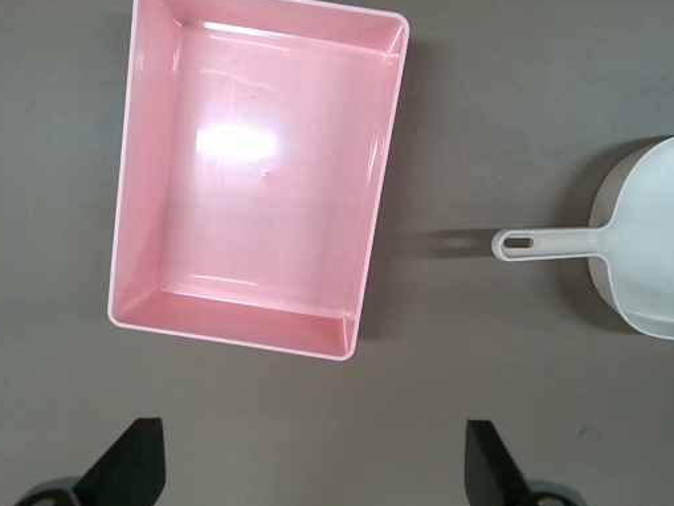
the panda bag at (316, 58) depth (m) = not in this picture
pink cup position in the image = not visible
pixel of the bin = (257, 184)
